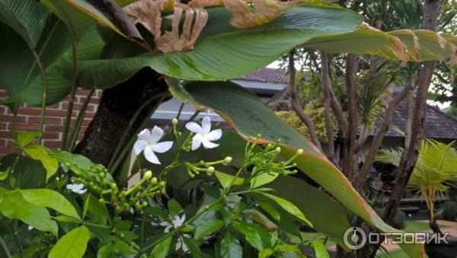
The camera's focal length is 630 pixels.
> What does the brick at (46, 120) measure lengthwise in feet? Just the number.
0.7
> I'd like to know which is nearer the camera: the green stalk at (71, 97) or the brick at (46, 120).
green stalk
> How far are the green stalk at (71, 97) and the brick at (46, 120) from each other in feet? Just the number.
7.1
